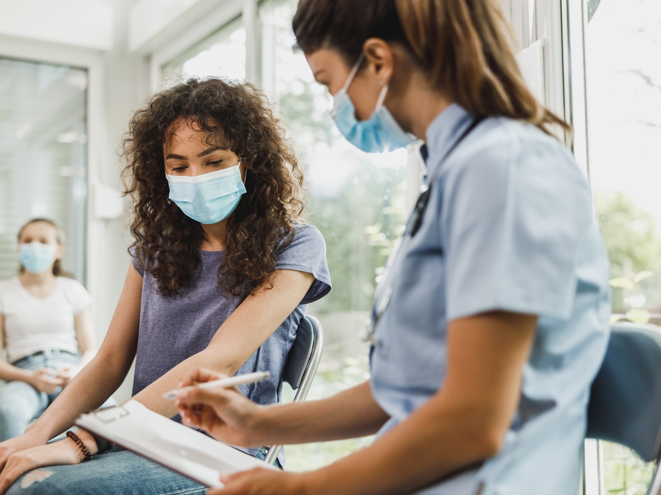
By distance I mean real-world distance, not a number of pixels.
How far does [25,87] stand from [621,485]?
3.27 meters

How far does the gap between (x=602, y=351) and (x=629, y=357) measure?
0.08m

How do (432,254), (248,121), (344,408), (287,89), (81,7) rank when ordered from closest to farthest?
(432,254) < (344,408) < (248,121) < (287,89) < (81,7)

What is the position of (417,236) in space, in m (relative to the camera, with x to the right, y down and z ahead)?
(0.10, -0.01, 0.68)

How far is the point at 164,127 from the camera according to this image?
1.38 meters

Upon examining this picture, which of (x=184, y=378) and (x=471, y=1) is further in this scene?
(x=184, y=378)

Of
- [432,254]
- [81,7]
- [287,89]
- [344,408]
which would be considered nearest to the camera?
[432,254]

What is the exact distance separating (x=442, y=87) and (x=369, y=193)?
1.34 metres

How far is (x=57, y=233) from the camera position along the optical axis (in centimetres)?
284

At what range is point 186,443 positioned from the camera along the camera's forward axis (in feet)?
2.76

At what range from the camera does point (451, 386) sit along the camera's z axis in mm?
581

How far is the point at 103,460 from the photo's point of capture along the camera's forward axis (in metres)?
1.10

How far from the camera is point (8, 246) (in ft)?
10.2

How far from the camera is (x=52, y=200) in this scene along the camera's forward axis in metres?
3.27

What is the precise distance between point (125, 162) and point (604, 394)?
147 cm

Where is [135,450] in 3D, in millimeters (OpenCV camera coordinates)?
(-243, 253, 748)

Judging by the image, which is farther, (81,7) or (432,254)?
(81,7)

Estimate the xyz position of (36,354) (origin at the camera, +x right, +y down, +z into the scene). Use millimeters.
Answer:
(-1280, 468, 2598)

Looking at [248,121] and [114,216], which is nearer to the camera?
[248,121]

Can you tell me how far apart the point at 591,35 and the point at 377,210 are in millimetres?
876

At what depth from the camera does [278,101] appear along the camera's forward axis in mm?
2373

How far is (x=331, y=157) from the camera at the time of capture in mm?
2198

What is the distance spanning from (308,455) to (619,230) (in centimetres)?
153
